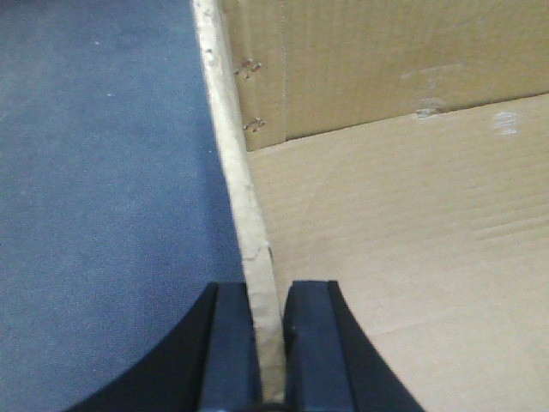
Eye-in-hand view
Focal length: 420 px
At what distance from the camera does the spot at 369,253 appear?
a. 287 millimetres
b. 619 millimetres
a
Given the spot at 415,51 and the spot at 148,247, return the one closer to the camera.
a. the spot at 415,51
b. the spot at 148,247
a
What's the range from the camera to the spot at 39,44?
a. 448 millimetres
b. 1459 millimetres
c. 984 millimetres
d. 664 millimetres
d
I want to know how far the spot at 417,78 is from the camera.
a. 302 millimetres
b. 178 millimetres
a
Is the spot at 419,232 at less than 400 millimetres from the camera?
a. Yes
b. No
a
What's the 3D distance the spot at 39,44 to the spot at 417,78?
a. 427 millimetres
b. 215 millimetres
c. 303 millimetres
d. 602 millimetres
d
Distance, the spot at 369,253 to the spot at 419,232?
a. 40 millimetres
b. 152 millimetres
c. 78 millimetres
a
